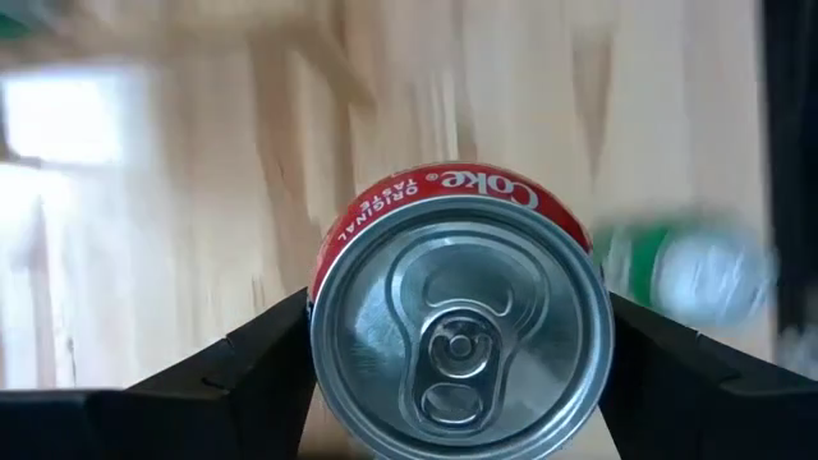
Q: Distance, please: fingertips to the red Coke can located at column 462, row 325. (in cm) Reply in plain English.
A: The red Coke can located at column 462, row 325 sits 3.8 cm from the gripper's fingertips.
